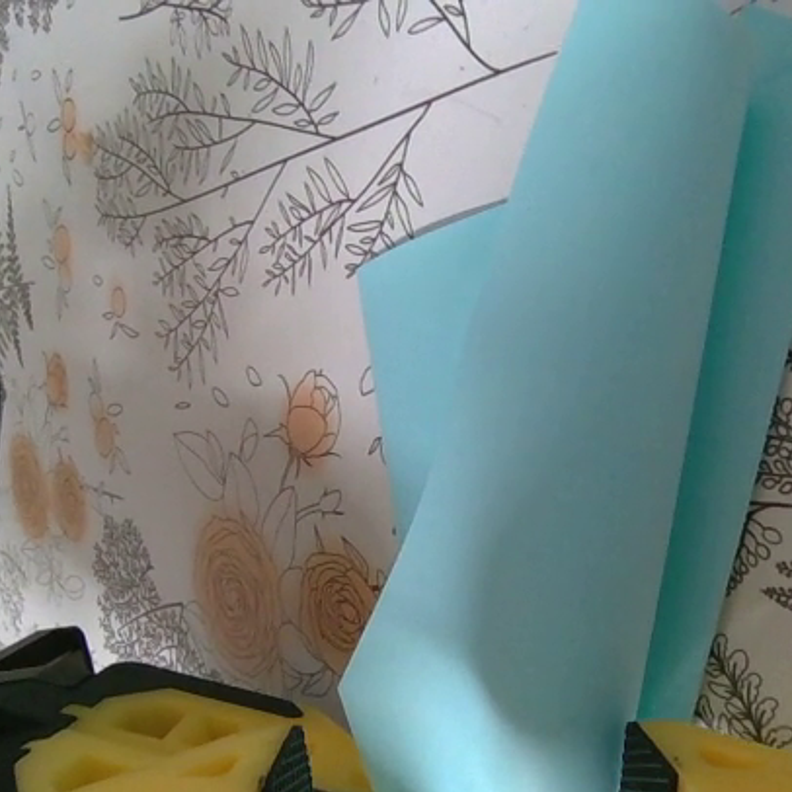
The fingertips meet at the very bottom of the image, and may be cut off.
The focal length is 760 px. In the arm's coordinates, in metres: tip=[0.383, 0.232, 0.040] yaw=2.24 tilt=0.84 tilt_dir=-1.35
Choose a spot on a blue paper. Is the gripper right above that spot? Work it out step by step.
Blue paper: at (537, 398)
Where the gripper would land: (507, 737)
Offset right in the picture ≈ 0.005 m
Offset up in the picture ≈ 0.043 m
Picture right, in the arm's axes = (cos(yaw), sin(yaw)) = (cos(2.24), sin(2.24)) = (-0.620, 0.784)
Picture up, in the arm's axes = (-sin(yaw), cos(yaw)) = (-0.784, -0.620)
Move = offset right × picture right + offset up × picture up = 0.005 × (-0.620, 0.784) + 0.043 × (-0.784, -0.620) = (-0.037, -0.023) m
Target = tip + move = (0.383, 0.232) + (-0.037, -0.023) = (0.346, 0.209) m
Length of the move = √((-0.037)² + (-0.023)²) = 0.044 m
Lined up (within 0.02 m)? 0.044 ≥ 0.02, so no
